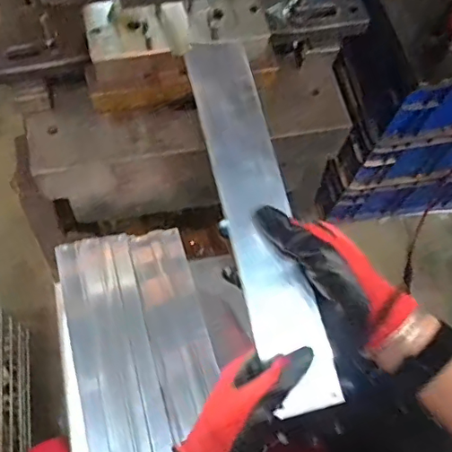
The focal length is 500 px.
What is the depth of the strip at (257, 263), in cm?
42.3
